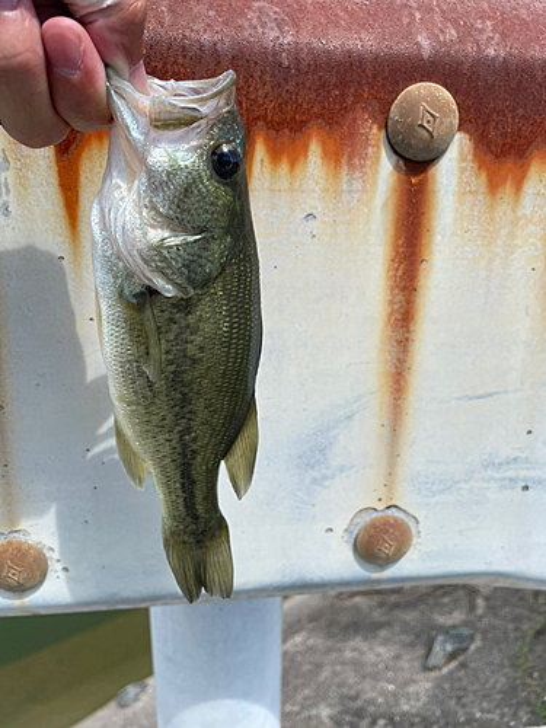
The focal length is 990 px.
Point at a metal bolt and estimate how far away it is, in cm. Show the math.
Pixel: (422, 121)
Endpoints: (408, 157), (437, 85)
Size in pixels = sqrt((437 - 408)^2 + (157 - 85)^2) = 78 px
Real size ≈ 3.6 cm
Depth = focal length * real size / size in pixels = 990 * 3.6 / 78 = 45.7 cm
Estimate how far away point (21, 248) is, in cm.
45.6
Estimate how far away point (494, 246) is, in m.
0.48
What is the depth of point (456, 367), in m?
0.50
